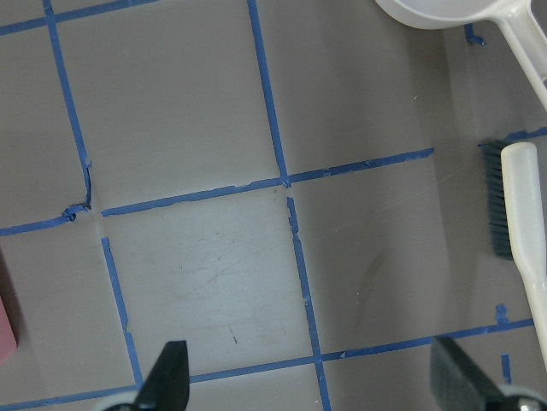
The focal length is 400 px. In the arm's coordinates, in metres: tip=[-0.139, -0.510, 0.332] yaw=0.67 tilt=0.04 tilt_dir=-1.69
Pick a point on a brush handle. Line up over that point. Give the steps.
Brush handle: at (519, 156)
Where the gripper would land: (292, 216)
Error right in the picture ≈ 0.248 m
Error up in the picture ≈ 0.074 m
Picture right, in the arm's axes = (cos(yaw), sin(yaw)) = (cos(0.67), sin(0.67)) = (0.784, 0.621)
Picture up, in the arm's axes = (-sin(yaw), cos(yaw)) = (-0.621, 0.784)
Move = error right * picture right + error up * picture up = 0.248 * (0.784, 0.621) + 0.074 * (-0.621, 0.784) = (0.148, 0.212) m
Goal = tip + move = (-0.139, -0.510) + (0.148, 0.212) = (0.009, -0.298) m
Length of the move = sqrt(0.148^2 + 0.212^2) = 0.259 m
Lined up already (within 0.02 m)? 0.259 >= 0.02, so no
